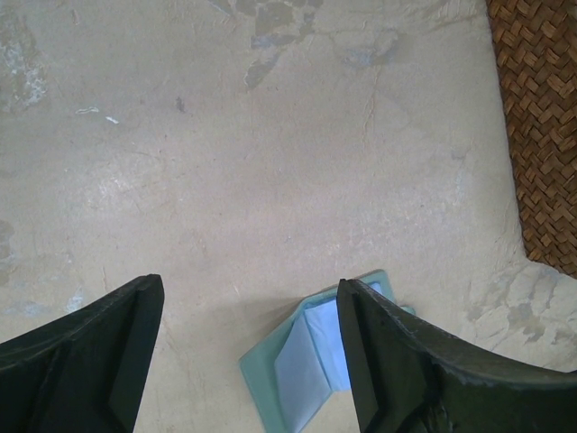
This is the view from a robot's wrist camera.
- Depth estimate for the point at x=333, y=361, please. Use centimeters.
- 36.0 centimeters
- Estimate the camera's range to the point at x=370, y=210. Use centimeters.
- 33.4 centimeters
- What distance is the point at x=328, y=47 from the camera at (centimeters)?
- 29.5 centimeters
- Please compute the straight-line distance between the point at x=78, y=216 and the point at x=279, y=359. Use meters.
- 0.197 meters
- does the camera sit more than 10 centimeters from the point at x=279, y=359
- yes
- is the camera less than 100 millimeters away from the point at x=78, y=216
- no
